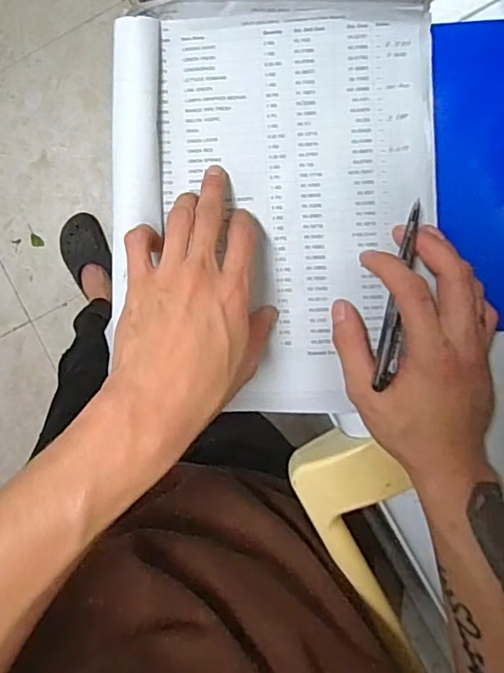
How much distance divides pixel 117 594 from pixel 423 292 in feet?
0.899

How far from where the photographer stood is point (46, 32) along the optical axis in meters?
1.123

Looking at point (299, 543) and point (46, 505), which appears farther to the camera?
point (299, 543)

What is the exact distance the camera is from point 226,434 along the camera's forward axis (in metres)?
0.814

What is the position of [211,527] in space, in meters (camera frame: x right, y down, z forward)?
(-0.037, 0.142, 0.467)

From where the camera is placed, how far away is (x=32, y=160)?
117.4cm

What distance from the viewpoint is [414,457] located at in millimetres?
393

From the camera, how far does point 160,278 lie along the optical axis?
1.079 feet

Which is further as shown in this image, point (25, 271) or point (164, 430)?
point (25, 271)

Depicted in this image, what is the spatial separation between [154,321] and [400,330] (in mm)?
164

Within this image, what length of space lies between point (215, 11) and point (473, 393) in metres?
0.310

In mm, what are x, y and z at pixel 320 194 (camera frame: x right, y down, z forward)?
(50, -109, 400)

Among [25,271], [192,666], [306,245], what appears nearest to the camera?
[192,666]

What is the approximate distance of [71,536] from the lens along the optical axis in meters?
0.285

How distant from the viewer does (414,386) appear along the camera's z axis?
0.378 metres

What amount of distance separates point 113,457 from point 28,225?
3.555 ft

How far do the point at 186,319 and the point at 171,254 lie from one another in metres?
0.046

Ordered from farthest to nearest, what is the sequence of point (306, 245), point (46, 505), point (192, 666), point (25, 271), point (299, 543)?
point (25, 271), point (299, 543), point (306, 245), point (192, 666), point (46, 505)

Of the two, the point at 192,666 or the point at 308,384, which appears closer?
the point at 192,666

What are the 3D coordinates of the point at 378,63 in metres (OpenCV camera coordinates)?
(0.094, -0.202, 0.380)

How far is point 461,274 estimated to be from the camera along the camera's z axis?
1.220 feet

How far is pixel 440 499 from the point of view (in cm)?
39.5

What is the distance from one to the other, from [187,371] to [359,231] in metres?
0.180
